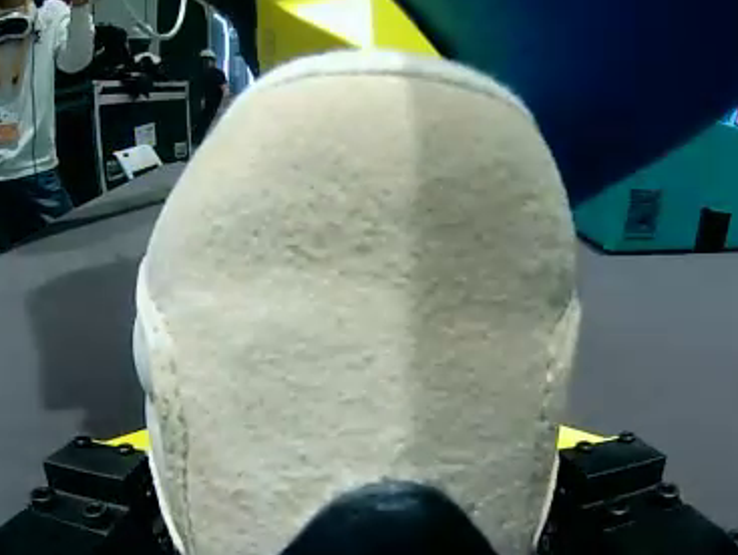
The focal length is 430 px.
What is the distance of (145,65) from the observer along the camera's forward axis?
1956 millimetres

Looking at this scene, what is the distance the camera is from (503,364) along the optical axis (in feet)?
0.18

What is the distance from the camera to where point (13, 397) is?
0.495 feet

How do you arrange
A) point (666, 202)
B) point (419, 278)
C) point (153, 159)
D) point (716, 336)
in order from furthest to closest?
point (153, 159) > point (666, 202) > point (716, 336) > point (419, 278)

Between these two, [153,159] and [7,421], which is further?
[153,159]

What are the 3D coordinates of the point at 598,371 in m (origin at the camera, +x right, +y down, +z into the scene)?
(0.116, 0.048, 0.190)

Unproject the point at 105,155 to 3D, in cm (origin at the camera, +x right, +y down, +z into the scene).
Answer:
(-127.6, -58.5, 172.6)

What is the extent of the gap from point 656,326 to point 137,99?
2450 mm

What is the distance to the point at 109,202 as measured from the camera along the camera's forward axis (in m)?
0.53

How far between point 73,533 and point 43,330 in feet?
0.74

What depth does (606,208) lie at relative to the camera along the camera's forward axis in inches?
13.57

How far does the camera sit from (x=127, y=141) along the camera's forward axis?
6.252 ft

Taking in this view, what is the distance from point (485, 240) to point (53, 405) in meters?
0.20

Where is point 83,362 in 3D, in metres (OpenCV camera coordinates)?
(-0.151, 0.047, 0.187)

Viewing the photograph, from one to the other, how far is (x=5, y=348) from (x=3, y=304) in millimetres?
78

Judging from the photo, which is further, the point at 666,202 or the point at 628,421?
the point at 666,202

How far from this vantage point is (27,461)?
118mm

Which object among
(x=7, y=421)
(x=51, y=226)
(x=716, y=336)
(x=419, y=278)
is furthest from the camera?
(x=51, y=226)

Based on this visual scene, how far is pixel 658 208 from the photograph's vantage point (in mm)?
328

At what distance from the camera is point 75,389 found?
166 millimetres

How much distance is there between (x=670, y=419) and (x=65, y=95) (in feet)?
7.37

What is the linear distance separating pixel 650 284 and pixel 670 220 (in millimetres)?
106

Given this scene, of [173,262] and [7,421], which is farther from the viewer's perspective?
[7,421]
